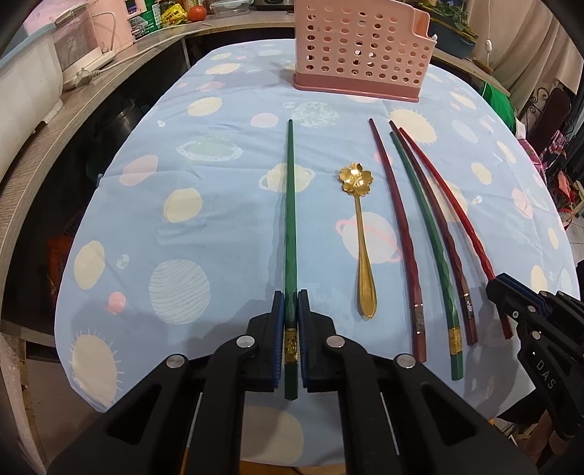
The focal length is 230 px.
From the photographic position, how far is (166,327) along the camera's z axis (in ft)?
0.418

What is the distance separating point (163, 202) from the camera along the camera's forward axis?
17.2cm

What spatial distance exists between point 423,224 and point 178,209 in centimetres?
19.9

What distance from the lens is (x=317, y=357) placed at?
0.069 metres

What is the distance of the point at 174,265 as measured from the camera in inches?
5.81

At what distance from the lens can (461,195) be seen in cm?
18.0

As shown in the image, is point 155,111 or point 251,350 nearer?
point 251,350

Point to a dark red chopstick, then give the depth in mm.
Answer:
[404, 230], 158 mm

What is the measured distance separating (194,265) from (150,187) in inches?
3.79

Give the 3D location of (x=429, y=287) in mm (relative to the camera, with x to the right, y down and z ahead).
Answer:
(98, 36, 141)

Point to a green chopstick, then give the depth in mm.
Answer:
[291, 204], 167 mm

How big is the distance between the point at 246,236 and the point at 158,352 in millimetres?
103

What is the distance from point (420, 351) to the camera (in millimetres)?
118

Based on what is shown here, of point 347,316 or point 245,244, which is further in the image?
point 245,244

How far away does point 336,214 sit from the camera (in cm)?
16.7

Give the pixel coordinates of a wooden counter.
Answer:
(29, 147)

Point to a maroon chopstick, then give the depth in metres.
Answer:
[444, 230], 0.159 metres

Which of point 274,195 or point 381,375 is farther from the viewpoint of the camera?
point 274,195

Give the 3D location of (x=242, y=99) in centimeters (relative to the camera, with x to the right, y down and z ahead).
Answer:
(-6.2, -17.2, 24.4)

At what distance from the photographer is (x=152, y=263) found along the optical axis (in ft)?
0.484

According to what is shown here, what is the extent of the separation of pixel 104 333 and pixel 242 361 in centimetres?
14.2

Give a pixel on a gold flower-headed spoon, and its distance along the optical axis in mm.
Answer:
(359, 219), 166 mm
